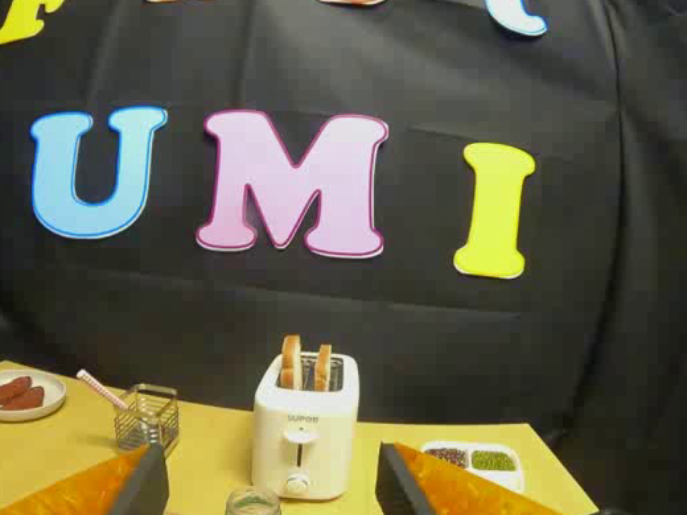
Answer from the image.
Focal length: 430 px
### Tell me the distance from the camera to the surface at (167, 233).
0.775 meters.

### What's the depth to the white toaster near (305, 427)?
0.433 meters.

### Give me the range from the camera to the surface at (617, 355).
0.788 meters.

### When you look at this picture and think about how far things are from the camera, which would you say is nearer, the surface at (1, 439) or the surface at (636, 386)?
The surface at (1, 439).

### How far does the surface at (1, 439) sit from the surface at (163, 79)?
0.835 meters.

